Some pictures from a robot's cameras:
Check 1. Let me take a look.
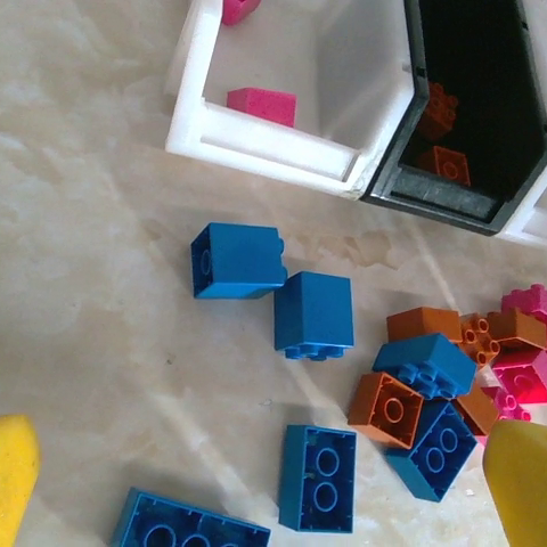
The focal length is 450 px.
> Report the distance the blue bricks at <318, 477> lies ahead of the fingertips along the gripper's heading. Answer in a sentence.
The fingertips would come level with the blue bricks at <318, 477> after a forward move of 8.7 centimeters.
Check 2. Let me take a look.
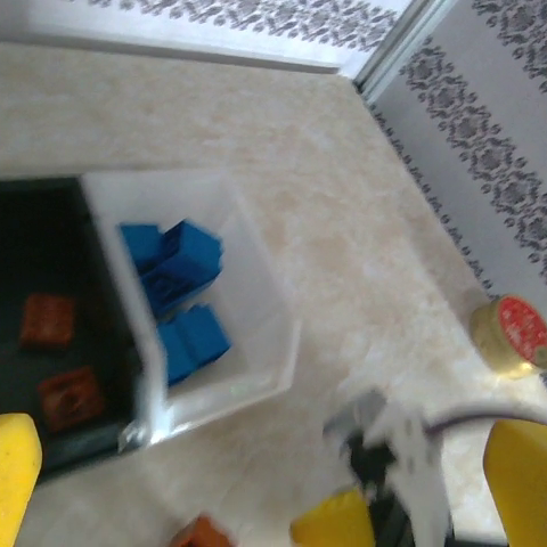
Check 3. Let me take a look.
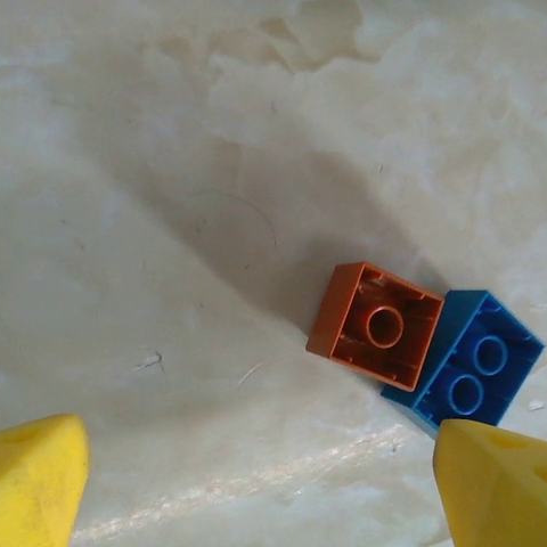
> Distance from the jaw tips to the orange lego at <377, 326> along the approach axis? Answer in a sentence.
The approach depth from the fingertips to the orange lego at <377, 326> is about 5.5 centimeters.
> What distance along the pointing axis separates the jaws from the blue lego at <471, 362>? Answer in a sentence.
Along the gripper's pointing direction, the blue lego at <471, 362> lies ahead of the fingertips by 5.1 centimeters.
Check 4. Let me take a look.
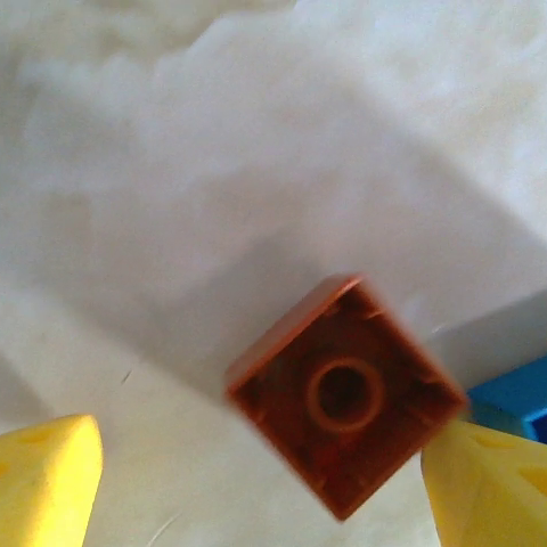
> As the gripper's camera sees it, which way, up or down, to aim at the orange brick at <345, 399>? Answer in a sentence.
The gripper, to aim squarely at the orange brick at <345, 399>, must move in the image up.
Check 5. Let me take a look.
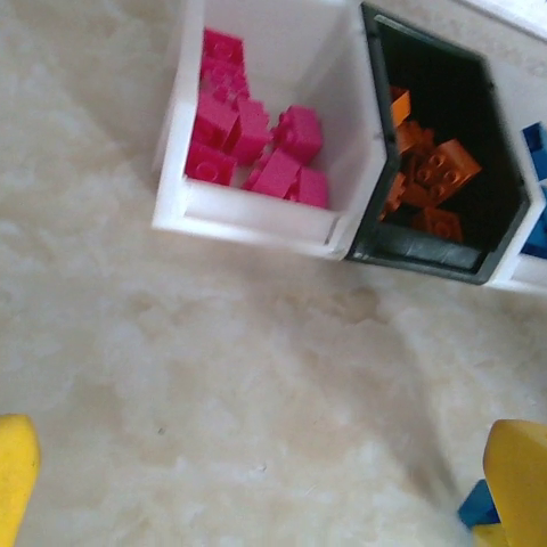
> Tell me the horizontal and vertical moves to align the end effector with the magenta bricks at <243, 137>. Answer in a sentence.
Aligning the claw with the magenta bricks at <243, 137> in the gripper's frame takes 1.2 centimeters left and 2.7 centimeters up.
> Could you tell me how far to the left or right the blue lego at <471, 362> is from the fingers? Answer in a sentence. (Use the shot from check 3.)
Compared with the fingertips, the blue lego at <471, 362> sits off to the side by 6.9 centimeters right.
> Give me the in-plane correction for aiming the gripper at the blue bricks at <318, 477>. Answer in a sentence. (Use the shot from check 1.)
Lining the jaws up with the blue bricks at <318, 477> requires a translation of 2.9 centimeters right and 11.5 centimeters down.
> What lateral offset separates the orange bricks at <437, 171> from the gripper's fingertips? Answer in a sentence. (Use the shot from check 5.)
Measured left/right from the fingertips, the orange bricks at <437, 171> sit 13.1 centimeters right.
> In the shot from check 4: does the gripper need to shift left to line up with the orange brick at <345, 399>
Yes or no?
no
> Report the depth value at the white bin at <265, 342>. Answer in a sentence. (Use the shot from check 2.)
In camera coordinates, the white bin at <265, 342> has a depth of 35.6 centimeters.
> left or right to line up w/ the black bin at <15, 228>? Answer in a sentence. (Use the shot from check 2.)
Relative to the gripper, the black bin at <15, 228> is on the left.
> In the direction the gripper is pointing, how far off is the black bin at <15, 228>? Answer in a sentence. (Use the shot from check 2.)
The forward distance from the fingertips along the approach axis to the black bin at <15, 228> is 22.1 centimeters.
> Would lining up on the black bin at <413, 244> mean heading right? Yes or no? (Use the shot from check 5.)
yes
